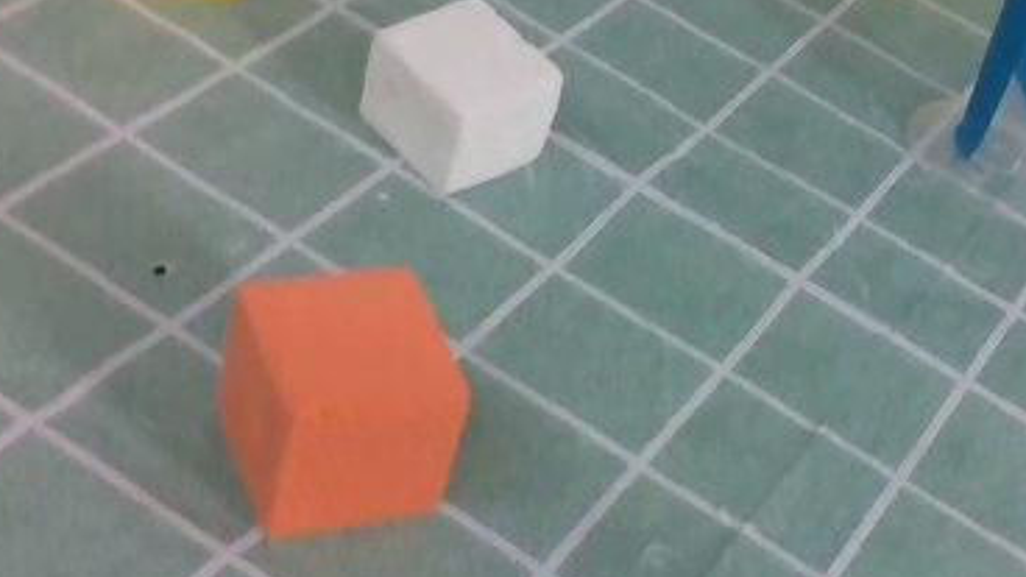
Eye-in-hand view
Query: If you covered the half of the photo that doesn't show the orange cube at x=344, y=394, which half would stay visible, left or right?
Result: left
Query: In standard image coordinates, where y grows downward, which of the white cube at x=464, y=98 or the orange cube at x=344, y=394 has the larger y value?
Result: the orange cube
